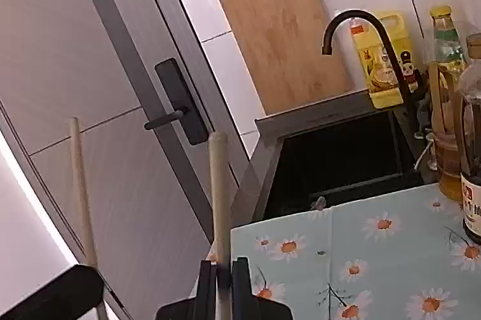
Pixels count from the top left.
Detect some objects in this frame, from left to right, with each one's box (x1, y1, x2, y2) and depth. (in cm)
1. black sink: [263, 110, 424, 218]; 100.8 cm
2. black faucet: [322, 9, 426, 135]; 84.3 cm
3. glass bottle: [430, 6, 466, 204]; 44.4 cm

